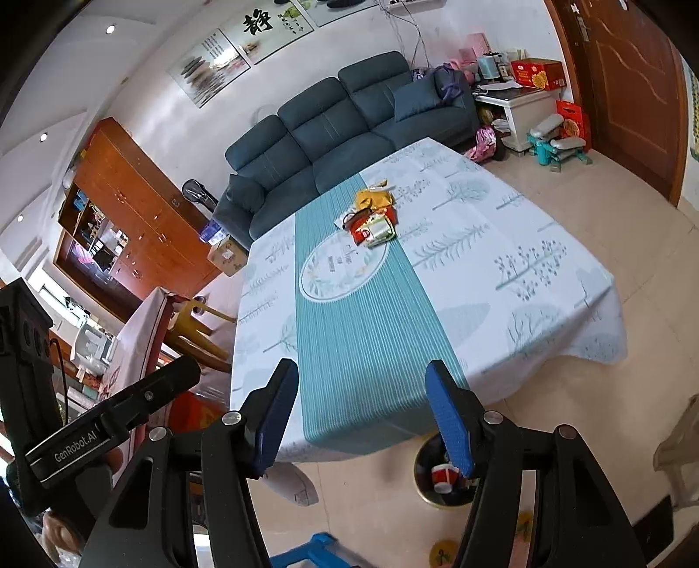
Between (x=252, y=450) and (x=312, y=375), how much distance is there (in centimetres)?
34.3

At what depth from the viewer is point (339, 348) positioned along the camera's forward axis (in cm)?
40.7

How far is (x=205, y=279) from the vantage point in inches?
103.38

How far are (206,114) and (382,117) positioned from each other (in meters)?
1.602

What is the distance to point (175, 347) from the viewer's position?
1.292 meters

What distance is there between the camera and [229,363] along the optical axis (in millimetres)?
1632

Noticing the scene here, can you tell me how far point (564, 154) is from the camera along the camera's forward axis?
3.960 feet

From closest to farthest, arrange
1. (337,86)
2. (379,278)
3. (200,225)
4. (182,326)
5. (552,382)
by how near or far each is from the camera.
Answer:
(379,278)
(552,382)
(182,326)
(337,86)
(200,225)

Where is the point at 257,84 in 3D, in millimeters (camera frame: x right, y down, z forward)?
(-908, -1875, 1655)

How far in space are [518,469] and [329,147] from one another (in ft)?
7.703

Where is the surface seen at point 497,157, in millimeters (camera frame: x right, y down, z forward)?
(972, -1016, 1541)

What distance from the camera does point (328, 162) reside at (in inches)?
71.38

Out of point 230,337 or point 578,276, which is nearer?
point 578,276

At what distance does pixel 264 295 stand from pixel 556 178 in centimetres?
174.2

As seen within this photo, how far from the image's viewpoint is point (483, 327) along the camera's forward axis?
0.314m

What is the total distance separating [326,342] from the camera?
0.426 metres

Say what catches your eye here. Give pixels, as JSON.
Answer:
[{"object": "blue stool", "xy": [315, 550]}]

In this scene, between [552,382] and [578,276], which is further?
[552,382]
